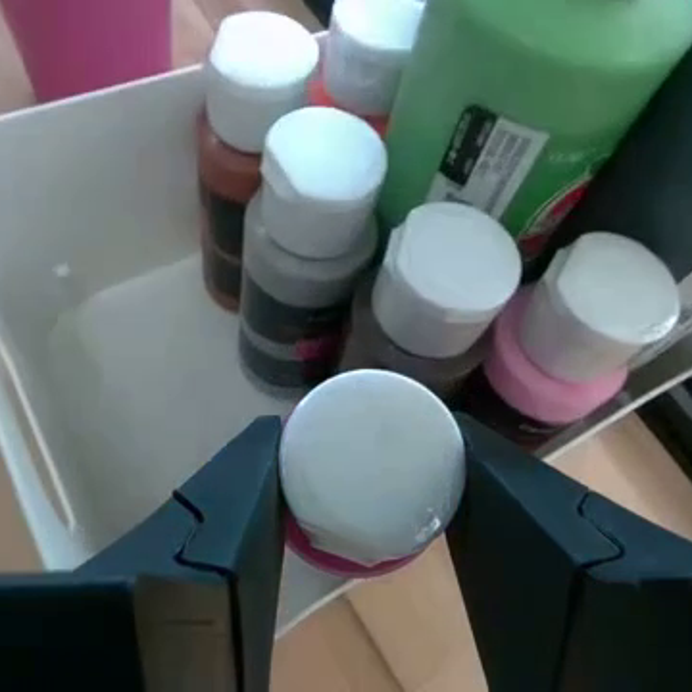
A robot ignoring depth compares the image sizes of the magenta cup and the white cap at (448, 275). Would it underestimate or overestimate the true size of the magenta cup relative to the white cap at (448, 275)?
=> underestimate
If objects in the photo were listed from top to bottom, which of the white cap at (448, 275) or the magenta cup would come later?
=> the white cap
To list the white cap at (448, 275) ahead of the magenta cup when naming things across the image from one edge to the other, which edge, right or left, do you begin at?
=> right
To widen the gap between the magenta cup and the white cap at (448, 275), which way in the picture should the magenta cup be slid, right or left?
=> left
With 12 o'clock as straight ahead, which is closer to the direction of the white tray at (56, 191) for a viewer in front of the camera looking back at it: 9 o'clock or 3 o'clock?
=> 3 o'clock
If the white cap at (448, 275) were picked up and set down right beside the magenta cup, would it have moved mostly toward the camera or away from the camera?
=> away from the camera
